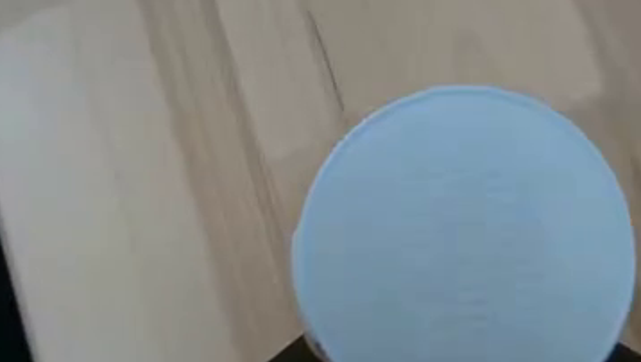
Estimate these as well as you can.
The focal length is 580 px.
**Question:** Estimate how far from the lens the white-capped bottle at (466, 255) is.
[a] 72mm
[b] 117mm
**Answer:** [a]

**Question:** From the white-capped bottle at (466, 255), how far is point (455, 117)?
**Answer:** 18mm

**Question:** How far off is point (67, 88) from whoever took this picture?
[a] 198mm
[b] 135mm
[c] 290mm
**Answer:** [a]

